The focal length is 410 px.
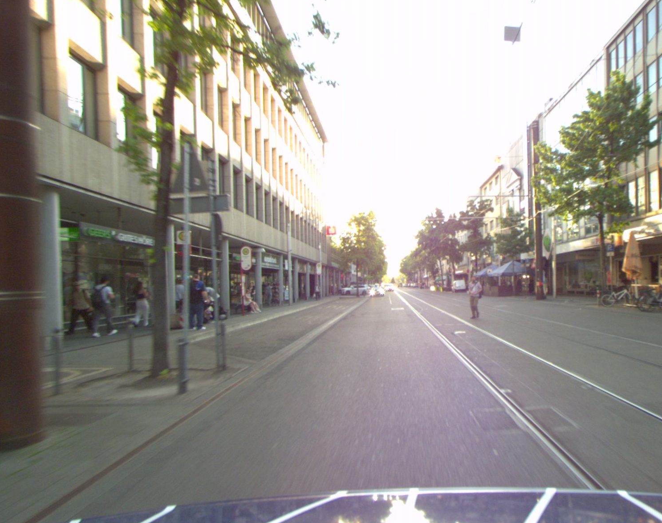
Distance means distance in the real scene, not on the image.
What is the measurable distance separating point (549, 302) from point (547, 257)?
6.64 meters

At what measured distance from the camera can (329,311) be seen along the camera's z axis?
2498 centimetres

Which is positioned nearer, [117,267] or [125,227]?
[125,227]

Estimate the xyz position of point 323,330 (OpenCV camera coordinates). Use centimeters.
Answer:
(-15, 262, 1566)

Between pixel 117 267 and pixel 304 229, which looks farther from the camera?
pixel 304 229

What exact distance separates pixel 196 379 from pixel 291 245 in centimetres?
2311

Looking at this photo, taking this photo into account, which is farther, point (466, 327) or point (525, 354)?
point (466, 327)

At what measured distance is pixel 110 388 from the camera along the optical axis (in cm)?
766

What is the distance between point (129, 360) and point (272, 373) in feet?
11.3

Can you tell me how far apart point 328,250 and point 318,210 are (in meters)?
6.72

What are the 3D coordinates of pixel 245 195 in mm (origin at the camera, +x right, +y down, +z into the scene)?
(-4230, -3422, 23061)

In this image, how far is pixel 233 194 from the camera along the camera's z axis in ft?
69.7

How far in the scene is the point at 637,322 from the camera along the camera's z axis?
11.9m

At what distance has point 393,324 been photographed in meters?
15.8

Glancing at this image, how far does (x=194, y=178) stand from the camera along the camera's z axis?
6.39m

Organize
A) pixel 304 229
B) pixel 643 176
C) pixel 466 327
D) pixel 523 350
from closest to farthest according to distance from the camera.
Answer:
1. pixel 523 350
2. pixel 466 327
3. pixel 643 176
4. pixel 304 229

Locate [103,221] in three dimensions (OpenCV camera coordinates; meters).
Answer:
(-7.33, -1.27, 15.57)

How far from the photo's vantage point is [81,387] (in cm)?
759

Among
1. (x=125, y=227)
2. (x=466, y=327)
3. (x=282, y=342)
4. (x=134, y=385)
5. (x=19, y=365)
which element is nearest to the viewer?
(x=19, y=365)

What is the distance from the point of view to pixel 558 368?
265 inches

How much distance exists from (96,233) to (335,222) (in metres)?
46.6

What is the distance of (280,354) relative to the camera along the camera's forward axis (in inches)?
408

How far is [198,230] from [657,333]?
16657mm
